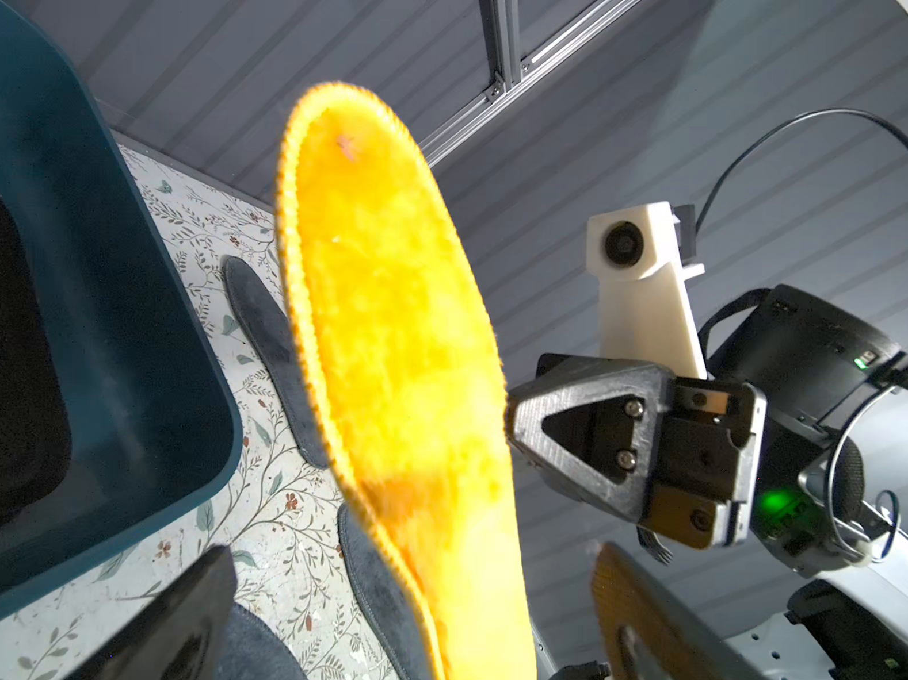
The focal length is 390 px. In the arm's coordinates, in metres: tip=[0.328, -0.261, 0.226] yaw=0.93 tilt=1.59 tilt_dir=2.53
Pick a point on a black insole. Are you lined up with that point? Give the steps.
Black insole: pixel (4, 468)
Spot straight below the gripper: (409, 564)
Gap right in the picture ≈ -0.083 m
Gap up in the picture ≈ 0.076 m
Picture right, in the arm's axes = (cos(yaw), sin(yaw)) = (cos(0.93), sin(0.93)) = (0.598, 0.802)
Picture up, in the arm's axes = (-sin(yaw), cos(yaw)) = (-0.802, 0.598)
Move = gap right * picture right + gap up * picture up = -0.083 * (0.598, 0.802) + 0.076 * (-0.802, 0.598) = (-0.111, -0.021) m
Target = tip + move = (0.328, -0.261) + (-0.111, -0.021) = (0.217, -0.282) m
Distance to move = sqrt((-0.111)^2 + (-0.021)^2) = 0.113 m
Lined up (within 0.02 m)? 0.113 >= 0.02, so no
